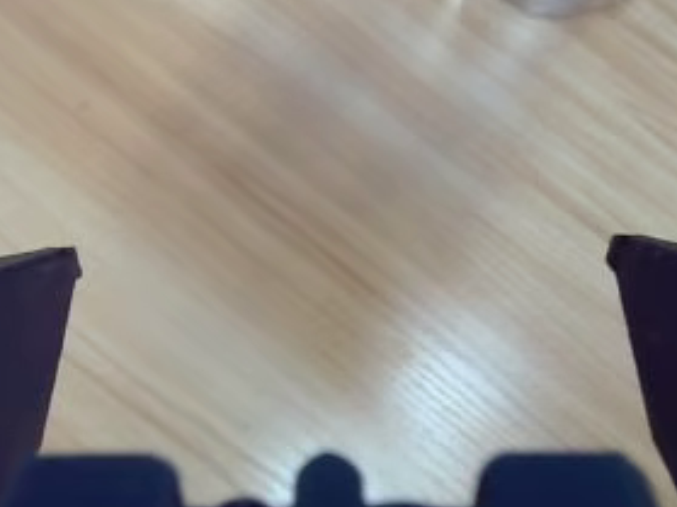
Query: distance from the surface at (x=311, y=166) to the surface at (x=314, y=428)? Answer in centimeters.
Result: 9.1 cm
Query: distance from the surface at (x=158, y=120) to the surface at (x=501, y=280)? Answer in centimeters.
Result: 13.0 cm
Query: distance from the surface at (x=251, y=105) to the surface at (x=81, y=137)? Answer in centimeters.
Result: 6.0 cm
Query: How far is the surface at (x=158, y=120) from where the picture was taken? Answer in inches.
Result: 9.8 in
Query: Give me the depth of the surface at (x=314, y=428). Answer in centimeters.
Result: 25.1 cm
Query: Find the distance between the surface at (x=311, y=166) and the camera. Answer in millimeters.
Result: 249 mm
